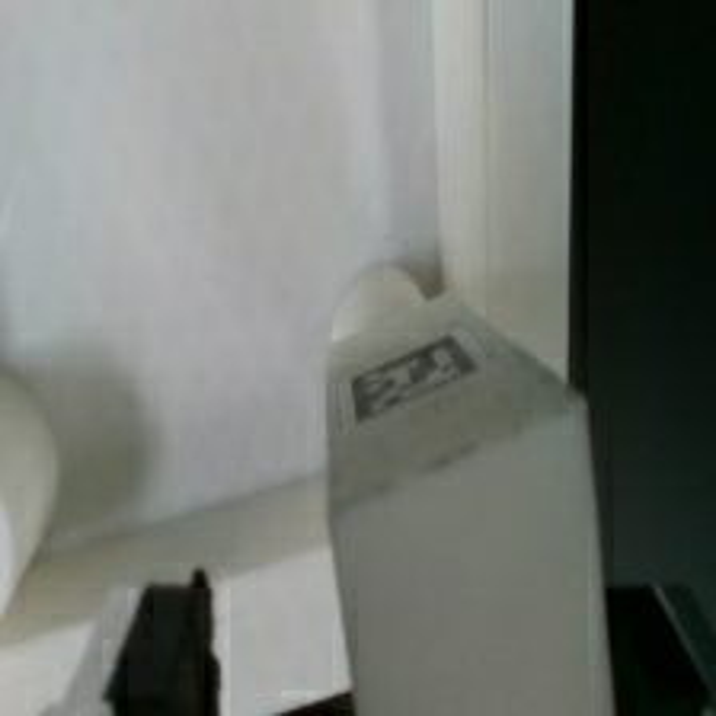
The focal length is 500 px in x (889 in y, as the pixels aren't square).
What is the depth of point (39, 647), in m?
0.13
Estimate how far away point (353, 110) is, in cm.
13.9
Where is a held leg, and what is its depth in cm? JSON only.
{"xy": [449, 481], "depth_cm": 6.9}
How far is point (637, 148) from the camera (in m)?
0.15
